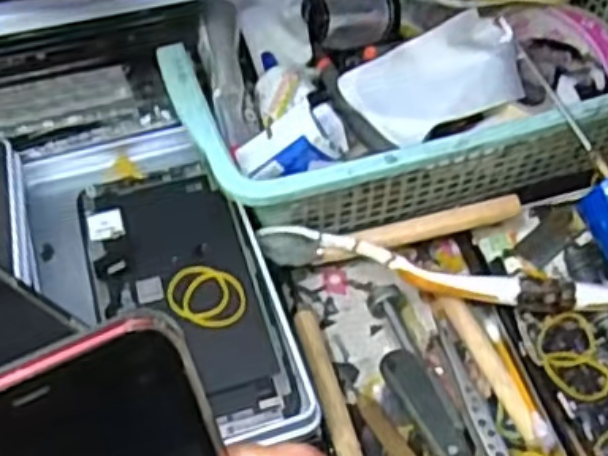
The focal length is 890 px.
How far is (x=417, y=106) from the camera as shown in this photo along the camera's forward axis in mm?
442

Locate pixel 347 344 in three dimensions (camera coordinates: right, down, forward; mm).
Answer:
(21, 55, 422)

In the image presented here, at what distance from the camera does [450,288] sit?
412mm

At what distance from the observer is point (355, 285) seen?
44.4cm

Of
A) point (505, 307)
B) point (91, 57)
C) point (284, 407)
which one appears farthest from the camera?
point (91, 57)

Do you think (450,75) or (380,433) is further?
(450,75)

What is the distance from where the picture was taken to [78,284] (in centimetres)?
41.3

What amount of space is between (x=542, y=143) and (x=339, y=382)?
15.8 centimetres

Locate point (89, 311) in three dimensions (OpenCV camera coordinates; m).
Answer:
(-0.095, 0.037, 0.403)

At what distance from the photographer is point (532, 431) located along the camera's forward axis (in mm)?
370

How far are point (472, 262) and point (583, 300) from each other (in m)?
0.060

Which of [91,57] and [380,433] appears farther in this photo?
[91,57]

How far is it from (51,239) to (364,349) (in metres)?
0.157

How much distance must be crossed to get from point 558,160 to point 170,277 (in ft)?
0.670

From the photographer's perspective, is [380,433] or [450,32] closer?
[380,433]

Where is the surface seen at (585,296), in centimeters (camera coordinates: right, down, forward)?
(12.9, 3.2, 40.1)

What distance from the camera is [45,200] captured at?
44.4cm

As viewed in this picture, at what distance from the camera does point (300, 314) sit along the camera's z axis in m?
0.420

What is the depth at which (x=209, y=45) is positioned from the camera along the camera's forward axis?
46.4cm

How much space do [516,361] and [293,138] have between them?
0.479 feet

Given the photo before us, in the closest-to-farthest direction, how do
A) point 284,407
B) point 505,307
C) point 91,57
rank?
point 284,407 → point 505,307 → point 91,57

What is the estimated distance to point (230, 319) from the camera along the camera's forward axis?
40.0 cm

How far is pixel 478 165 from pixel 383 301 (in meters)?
0.083
